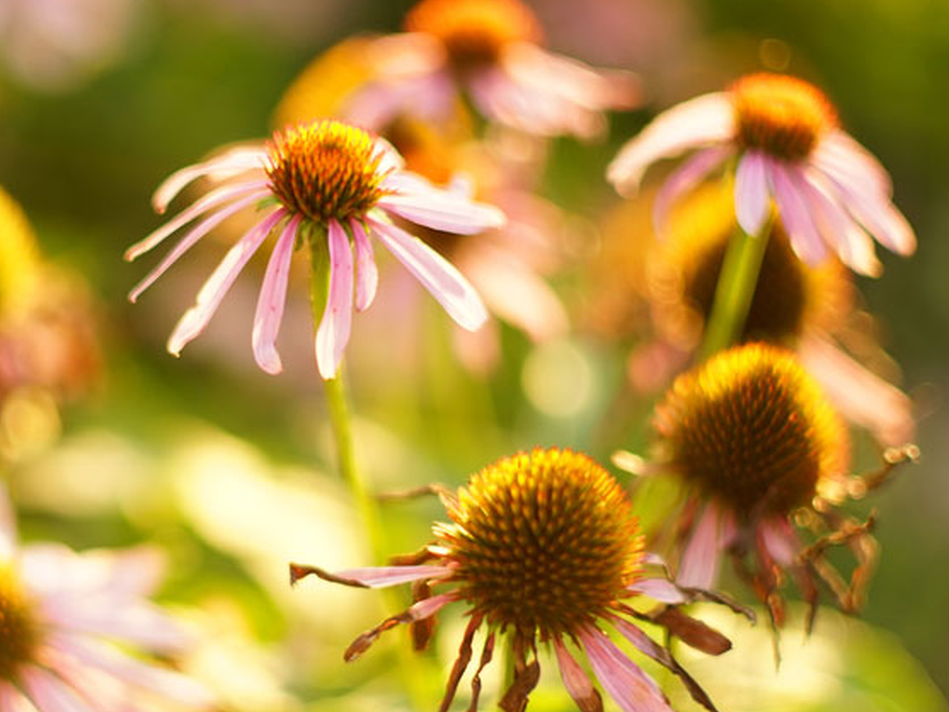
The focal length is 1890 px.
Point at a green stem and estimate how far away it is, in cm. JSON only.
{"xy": [735, 290], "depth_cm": 33.4}
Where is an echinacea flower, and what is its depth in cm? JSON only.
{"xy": [546, 595], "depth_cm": 29.4}
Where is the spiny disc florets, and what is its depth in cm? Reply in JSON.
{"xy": [542, 540], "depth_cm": 29.2}
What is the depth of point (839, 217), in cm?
32.3
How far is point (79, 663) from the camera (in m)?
0.343
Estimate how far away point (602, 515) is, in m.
0.298
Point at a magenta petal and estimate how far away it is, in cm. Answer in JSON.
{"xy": [636, 695], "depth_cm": 29.0}
